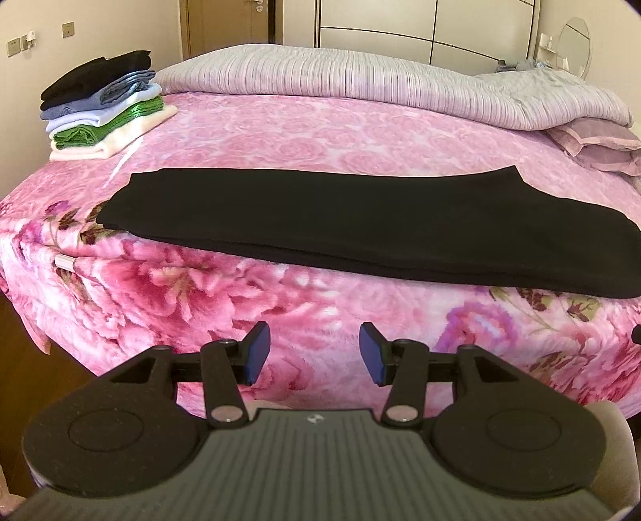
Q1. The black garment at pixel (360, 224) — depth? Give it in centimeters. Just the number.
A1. 32.2

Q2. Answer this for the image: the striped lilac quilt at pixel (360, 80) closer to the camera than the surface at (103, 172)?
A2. No.

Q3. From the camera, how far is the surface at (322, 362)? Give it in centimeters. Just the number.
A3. 24.7

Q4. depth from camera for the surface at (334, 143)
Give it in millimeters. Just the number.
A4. 554

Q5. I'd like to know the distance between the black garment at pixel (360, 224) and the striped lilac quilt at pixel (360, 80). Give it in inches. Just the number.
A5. 26.8

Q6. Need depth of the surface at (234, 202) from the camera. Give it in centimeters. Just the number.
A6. 34.4

